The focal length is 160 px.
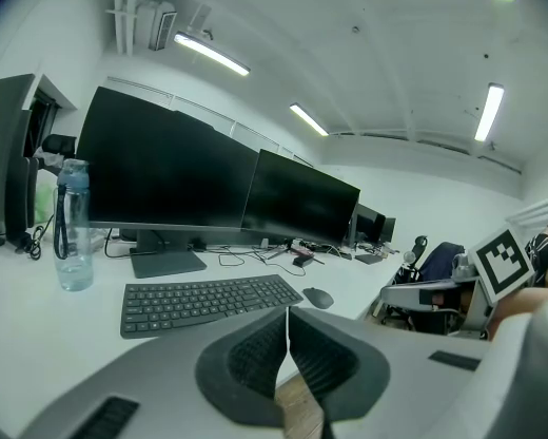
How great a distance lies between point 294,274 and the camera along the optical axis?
60.3cm

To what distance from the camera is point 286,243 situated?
38.75 inches

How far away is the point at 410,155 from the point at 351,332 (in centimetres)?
458.5

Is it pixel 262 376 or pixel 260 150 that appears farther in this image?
pixel 260 150

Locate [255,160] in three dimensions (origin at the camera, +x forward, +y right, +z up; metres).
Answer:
(0.605, -0.073, 0.229)

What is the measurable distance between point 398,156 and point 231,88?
397.9cm

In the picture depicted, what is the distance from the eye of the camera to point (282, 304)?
369 mm

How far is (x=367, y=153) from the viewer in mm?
3645

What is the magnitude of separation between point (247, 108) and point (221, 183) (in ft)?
10.521

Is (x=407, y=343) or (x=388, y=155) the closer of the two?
(x=407, y=343)

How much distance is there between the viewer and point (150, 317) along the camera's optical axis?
0.694 ft

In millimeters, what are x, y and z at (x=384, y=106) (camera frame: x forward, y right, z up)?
(2509, 2227, 2402)

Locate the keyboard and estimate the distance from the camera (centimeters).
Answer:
[206, 302], 29.9 centimeters

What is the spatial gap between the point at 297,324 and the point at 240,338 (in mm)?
42

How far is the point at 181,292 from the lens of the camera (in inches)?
11.76

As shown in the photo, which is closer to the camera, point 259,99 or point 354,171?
point 259,99

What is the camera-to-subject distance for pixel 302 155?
13.630ft

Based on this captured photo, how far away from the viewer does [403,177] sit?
3.014 metres
